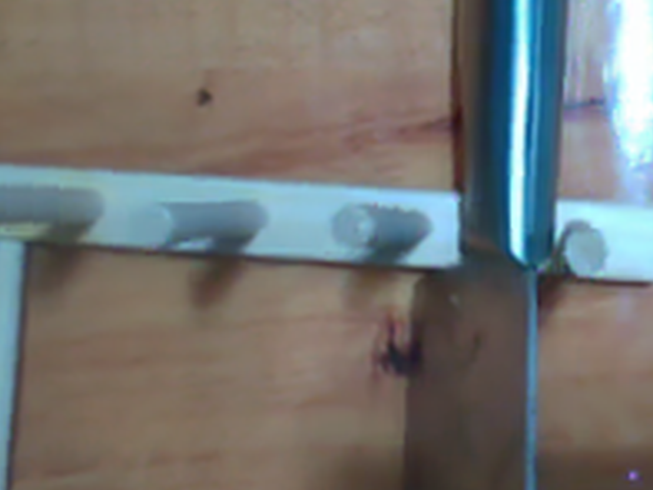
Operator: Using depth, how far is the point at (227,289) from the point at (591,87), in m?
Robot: 0.112 m
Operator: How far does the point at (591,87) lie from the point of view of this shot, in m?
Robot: 0.392 m
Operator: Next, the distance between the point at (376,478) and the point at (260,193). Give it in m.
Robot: 0.082 m
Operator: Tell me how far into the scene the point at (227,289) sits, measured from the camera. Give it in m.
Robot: 0.406 m
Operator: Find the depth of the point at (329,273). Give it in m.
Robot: 0.402 m
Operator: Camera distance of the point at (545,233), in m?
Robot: 0.327 m
